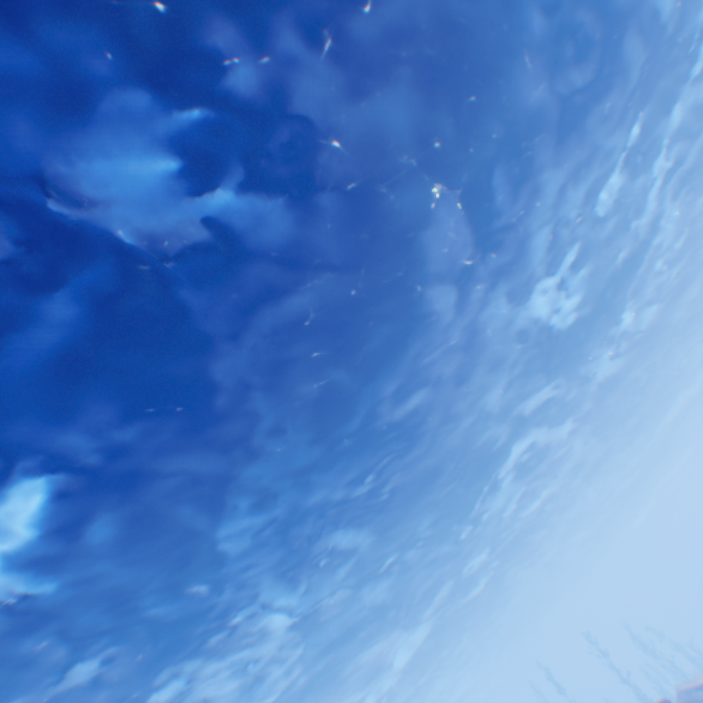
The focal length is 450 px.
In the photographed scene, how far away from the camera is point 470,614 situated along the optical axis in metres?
32.3

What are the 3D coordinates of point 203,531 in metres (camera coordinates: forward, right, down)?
(10.39, -3.49, 4.25)

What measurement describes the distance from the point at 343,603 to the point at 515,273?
1378 centimetres

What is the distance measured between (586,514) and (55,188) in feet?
146

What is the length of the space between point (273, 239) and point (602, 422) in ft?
85.3

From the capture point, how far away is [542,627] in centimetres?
6387

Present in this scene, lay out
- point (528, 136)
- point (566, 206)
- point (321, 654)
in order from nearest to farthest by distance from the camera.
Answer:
point (528, 136) → point (566, 206) → point (321, 654)

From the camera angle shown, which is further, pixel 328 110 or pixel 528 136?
pixel 528 136

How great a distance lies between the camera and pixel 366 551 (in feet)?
53.9

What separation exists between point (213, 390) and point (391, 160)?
5492mm

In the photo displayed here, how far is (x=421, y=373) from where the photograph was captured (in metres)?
12.8

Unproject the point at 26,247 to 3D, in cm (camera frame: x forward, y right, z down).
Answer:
(556, -419, -133)

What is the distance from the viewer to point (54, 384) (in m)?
6.61

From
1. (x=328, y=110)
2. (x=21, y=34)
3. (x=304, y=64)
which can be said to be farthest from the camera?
(x=328, y=110)

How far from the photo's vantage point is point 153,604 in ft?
34.6

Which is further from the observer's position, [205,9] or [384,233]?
[384,233]

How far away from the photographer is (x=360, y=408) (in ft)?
38.8

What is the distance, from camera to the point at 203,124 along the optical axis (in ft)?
20.4

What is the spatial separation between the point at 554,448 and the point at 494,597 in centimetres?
1684

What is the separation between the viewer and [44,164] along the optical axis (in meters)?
5.29

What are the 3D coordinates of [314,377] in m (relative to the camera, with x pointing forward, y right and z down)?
(10.14, -0.86, 0.59)

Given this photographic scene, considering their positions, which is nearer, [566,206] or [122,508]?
[122,508]

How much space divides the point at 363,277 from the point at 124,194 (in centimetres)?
491
